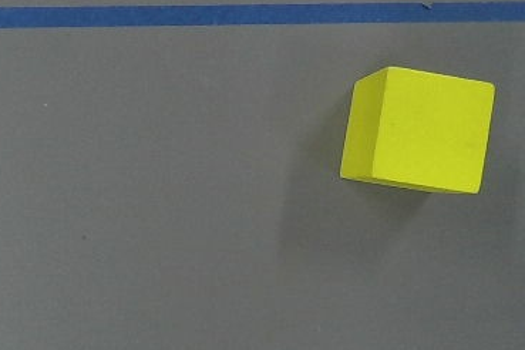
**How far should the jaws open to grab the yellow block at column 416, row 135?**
That'd be about 6.6 cm.

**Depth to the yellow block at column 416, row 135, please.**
The yellow block at column 416, row 135 sits about 28.7 cm away.

